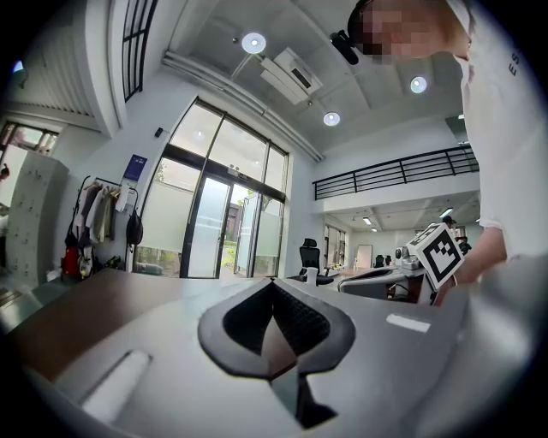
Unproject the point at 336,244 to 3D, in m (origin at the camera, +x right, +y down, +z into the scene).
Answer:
(3.318, 1.395, 6.389)

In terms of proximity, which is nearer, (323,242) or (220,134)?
(220,134)

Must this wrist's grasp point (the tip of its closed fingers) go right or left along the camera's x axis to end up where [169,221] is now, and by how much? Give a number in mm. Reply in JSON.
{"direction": "left", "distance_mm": 1961}

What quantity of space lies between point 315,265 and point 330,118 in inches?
161.27

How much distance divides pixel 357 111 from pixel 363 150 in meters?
1.471

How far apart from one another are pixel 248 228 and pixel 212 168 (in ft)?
5.647

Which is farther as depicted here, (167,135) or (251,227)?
(251,227)

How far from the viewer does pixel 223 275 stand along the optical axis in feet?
9.703

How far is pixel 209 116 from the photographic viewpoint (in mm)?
2597

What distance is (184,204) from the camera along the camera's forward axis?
7.377ft

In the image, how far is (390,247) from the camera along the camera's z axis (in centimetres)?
516.3

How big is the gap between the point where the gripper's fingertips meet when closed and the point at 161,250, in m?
2.787

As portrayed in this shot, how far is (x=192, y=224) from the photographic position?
228.5cm

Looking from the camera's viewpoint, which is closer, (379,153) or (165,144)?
(165,144)

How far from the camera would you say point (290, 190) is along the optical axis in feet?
12.931

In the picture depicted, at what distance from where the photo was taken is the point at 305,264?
243.0 centimetres

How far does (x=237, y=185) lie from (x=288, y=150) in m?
2.418

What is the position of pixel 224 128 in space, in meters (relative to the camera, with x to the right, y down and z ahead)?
(-1.287, -2.339, 2.886)

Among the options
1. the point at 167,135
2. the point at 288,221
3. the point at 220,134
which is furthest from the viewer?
the point at 288,221

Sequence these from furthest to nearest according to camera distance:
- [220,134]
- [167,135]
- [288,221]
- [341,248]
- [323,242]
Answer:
[341,248] → [323,242] → [288,221] → [220,134] → [167,135]

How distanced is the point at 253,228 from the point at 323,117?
4547 millimetres

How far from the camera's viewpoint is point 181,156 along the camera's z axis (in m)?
2.165

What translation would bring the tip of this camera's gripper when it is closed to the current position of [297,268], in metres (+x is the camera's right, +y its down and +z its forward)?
(0.710, 1.489, 3.674)

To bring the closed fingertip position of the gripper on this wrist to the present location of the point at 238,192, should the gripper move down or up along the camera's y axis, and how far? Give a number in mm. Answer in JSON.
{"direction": "up", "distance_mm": 697}

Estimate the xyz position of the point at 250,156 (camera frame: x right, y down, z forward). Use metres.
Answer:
(-0.656, -1.702, 3.389)

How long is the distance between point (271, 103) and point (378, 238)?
7.705 m

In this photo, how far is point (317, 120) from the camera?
13.025 feet
